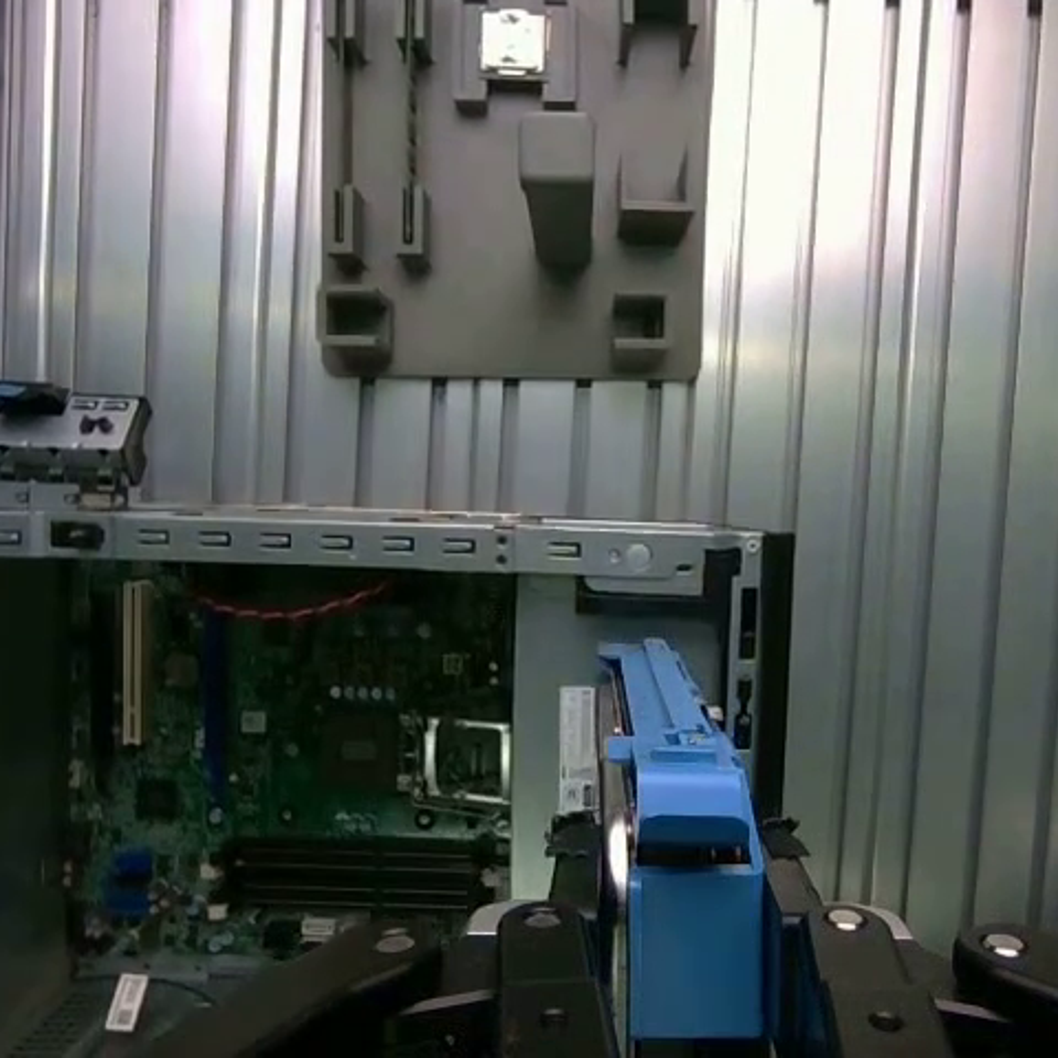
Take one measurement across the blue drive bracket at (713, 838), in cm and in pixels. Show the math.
Real size ≈ 1.9 cm
Edge pixels: (636, 844), (757, 835)
Apparent size = sqrt((757 - 636)^2 + (844 - 835)^2) = 121 px
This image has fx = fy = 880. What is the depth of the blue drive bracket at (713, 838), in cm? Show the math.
Distance = focal length * real size / apparent size = 880 * 1.9 / 121 = 13.8 cm
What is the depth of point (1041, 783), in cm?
49.6
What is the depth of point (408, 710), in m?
0.466
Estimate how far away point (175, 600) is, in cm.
46.1
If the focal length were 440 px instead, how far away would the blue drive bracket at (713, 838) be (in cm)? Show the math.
Distance = focal length * real size / apparent size = 440 * 1.9 / 121 = 6.9 cm
